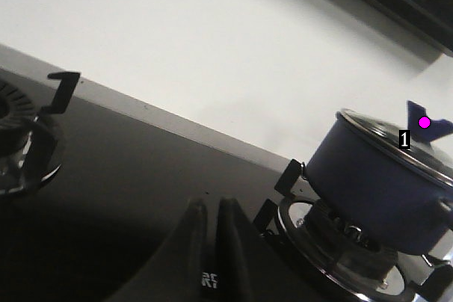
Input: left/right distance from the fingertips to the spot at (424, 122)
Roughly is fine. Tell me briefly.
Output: 22 cm to the right or so.
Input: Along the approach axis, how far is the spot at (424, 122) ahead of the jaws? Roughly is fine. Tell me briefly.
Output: Close to 26 cm.
